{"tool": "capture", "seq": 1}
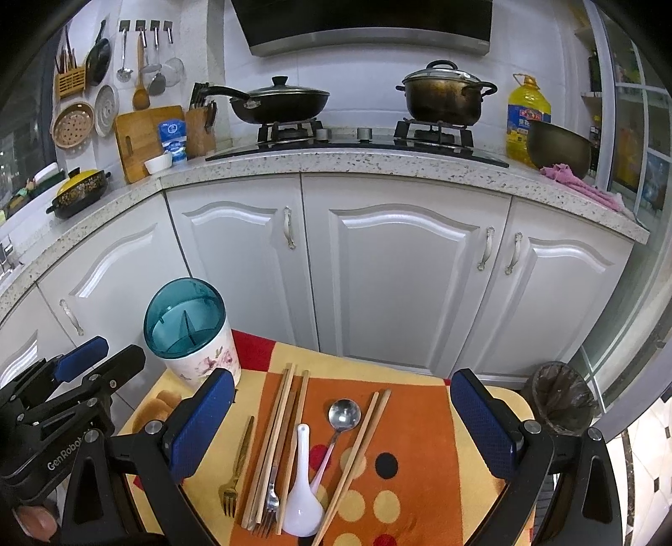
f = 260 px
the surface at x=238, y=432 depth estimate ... 11.5 inches
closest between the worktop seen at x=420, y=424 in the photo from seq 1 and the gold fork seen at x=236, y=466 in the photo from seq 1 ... the gold fork
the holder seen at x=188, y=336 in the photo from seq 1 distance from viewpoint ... 12.9 inches
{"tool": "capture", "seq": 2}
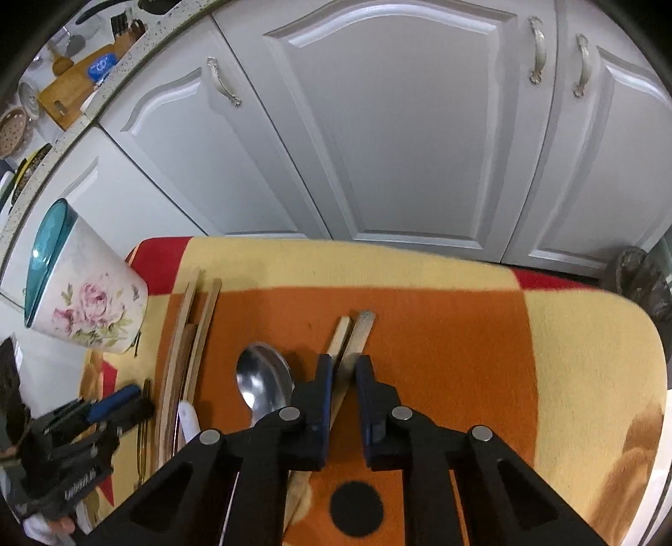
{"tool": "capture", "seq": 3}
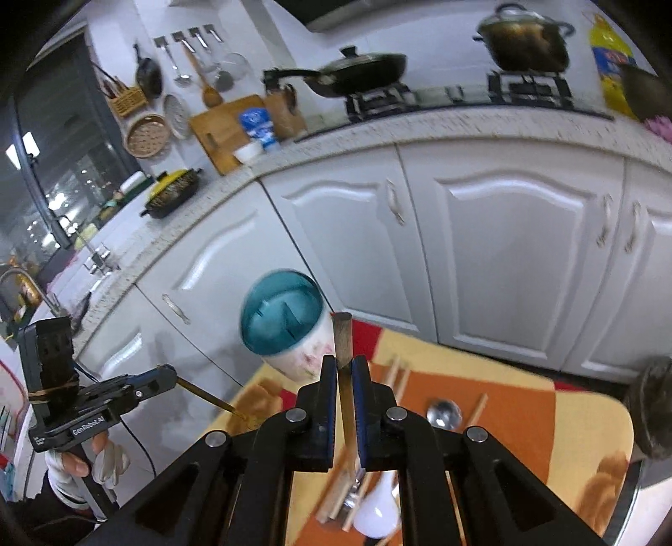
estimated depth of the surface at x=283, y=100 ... 30.4 inches
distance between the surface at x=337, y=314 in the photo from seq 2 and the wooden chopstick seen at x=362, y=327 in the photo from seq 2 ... 0.7 inches
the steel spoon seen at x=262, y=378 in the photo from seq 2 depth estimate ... 4.6 inches
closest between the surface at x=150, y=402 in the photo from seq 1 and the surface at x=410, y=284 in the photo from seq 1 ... the surface at x=150, y=402 in the photo from seq 1
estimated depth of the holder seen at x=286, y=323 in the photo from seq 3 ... 14.6 inches
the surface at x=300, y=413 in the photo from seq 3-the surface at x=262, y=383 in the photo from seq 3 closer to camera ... the surface at x=300, y=413 in the photo from seq 3
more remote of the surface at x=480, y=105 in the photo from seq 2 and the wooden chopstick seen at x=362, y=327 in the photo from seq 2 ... the surface at x=480, y=105 in the photo from seq 2
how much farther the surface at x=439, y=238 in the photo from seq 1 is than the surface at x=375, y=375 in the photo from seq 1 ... 6.0 inches
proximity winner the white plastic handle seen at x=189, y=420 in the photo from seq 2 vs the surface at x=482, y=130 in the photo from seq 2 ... the white plastic handle seen at x=189, y=420 in the photo from seq 2
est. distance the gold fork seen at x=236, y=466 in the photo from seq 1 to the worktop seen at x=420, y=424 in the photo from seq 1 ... 9.4 inches
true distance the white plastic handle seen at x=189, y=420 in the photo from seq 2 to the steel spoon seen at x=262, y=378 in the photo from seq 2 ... 2.5 inches
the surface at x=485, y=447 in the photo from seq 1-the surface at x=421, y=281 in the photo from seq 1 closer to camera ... the surface at x=485, y=447 in the photo from seq 1
